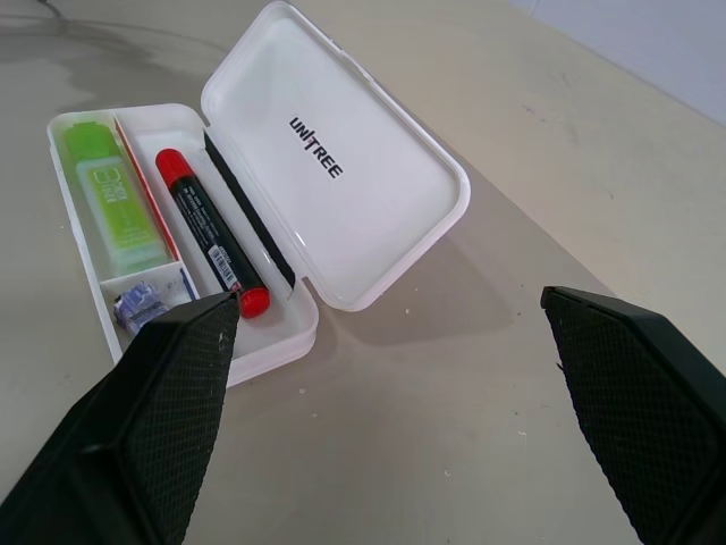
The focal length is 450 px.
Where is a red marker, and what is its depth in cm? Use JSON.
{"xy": [235, 273], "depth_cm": 21.5}
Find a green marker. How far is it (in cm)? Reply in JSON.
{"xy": [134, 244], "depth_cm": 22.4}
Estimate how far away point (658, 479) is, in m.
0.066
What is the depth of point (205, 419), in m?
0.079
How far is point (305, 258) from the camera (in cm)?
24.1
